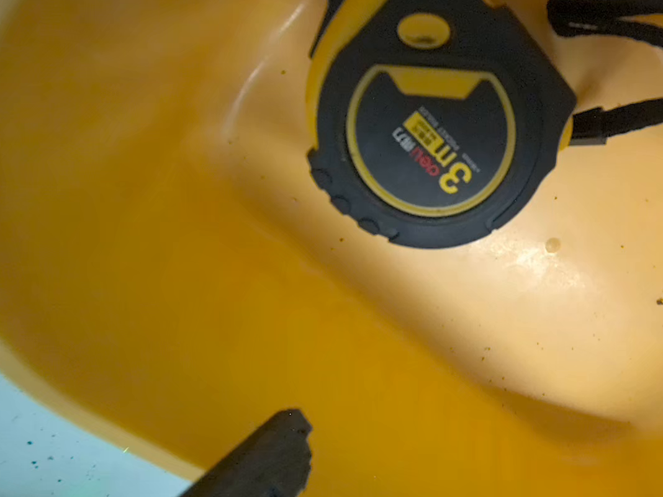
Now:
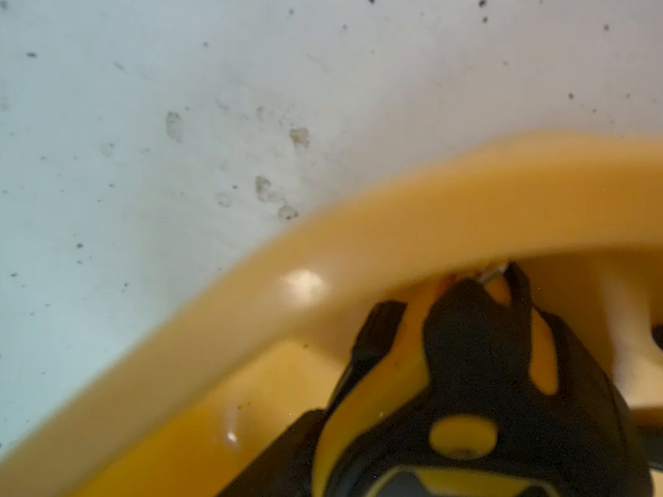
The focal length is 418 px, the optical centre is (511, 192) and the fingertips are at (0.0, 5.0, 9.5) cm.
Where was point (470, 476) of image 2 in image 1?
[433, 74]
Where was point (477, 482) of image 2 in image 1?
[439, 80]
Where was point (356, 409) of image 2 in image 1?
[336, 35]
